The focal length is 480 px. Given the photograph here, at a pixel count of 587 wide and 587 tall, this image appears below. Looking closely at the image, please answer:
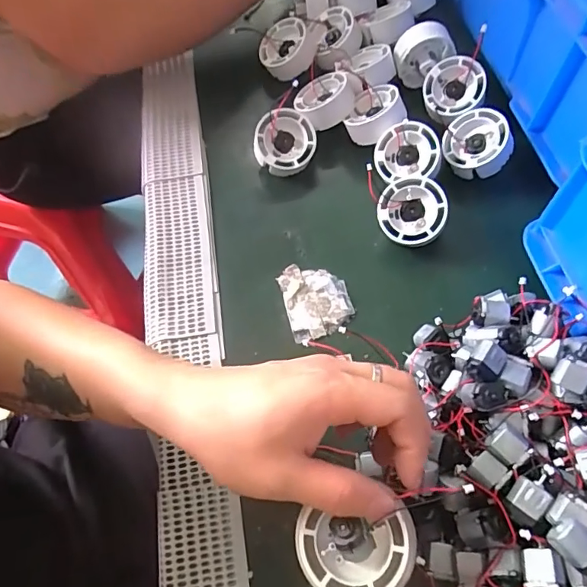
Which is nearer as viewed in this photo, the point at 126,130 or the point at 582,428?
the point at 582,428

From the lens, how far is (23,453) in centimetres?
44.6

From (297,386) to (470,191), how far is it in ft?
0.92

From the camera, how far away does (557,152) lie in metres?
0.41

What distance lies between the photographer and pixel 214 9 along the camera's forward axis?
1.699ft

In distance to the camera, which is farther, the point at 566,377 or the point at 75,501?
the point at 75,501

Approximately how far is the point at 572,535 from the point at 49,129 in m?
0.68

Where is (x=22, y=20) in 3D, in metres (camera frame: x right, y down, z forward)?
(-0.257, -0.258, 0.457)

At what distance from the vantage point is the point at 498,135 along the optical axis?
1.322 ft

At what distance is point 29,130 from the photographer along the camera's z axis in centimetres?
61.6

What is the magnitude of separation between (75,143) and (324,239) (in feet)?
1.32

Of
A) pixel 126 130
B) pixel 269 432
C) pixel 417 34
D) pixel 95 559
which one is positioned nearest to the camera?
pixel 269 432

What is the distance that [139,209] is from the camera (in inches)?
53.59

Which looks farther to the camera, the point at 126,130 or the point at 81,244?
the point at 81,244

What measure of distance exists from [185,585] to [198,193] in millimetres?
317

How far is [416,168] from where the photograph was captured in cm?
41.1

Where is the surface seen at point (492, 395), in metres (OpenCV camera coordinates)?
(0.117, 0.060, 0.283)

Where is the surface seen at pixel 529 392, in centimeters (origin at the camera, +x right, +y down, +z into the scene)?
(14.3, 6.0, 29.1)

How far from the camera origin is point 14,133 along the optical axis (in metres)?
0.61

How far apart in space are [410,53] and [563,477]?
0.38 m

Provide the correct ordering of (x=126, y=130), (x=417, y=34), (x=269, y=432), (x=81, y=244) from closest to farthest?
(x=269, y=432), (x=417, y=34), (x=126, y=130), (x=81, y=244)

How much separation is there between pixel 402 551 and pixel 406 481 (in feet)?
0.11

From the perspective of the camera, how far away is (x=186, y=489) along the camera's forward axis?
333 millimetres
